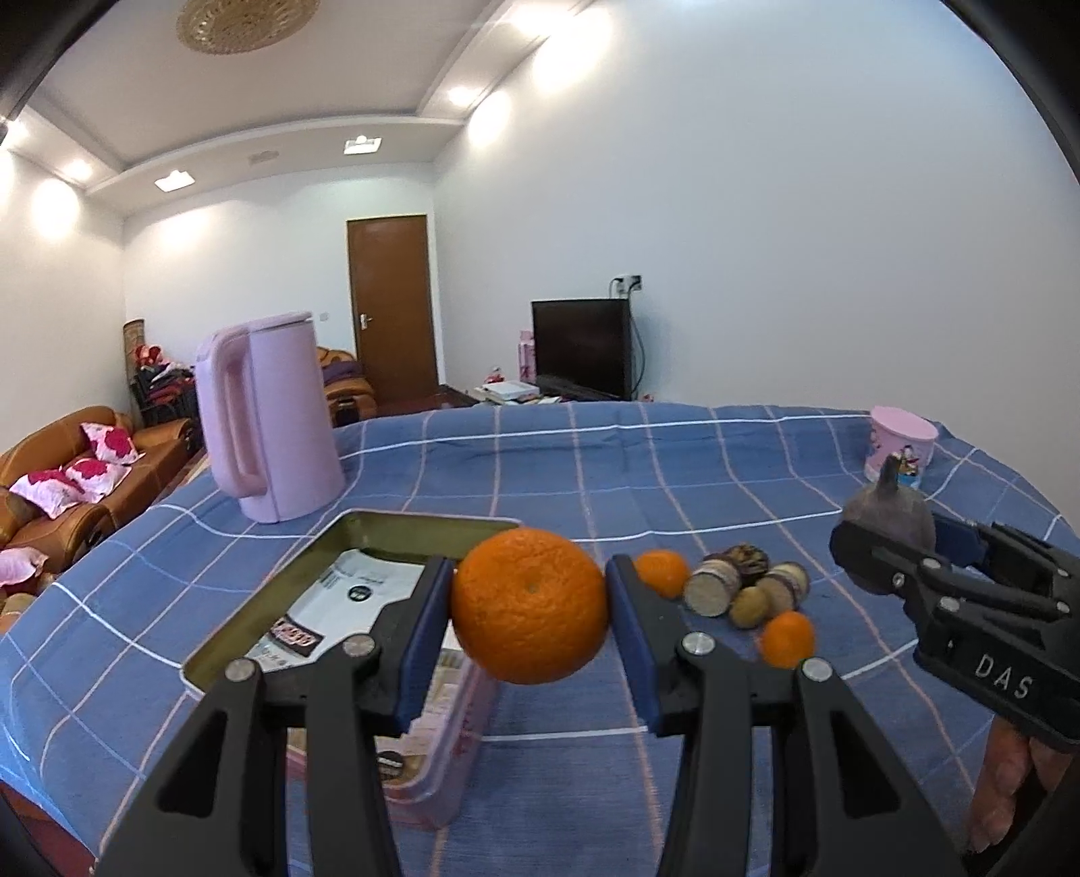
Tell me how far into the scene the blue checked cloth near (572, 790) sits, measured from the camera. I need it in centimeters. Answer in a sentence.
The distance between the lens and the blue checked cloth near (572, 790) is 13.7 centimeters.
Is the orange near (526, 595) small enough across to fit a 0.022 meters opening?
no
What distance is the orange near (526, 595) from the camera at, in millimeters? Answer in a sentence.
The estimated depth of the orange near (526, 595) from the camera is 100 millimeters.
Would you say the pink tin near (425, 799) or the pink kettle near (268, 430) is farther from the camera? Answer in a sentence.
Comparing how far the pink tin near (425, 799) and the pink kettle near (268, 430) are from the camera, the farther is the pink kettle.
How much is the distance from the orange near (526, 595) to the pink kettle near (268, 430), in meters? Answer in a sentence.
A string stretched from the orange near (526, 595) to the pink kettle near (268, 430) would measure 0.368 meters.
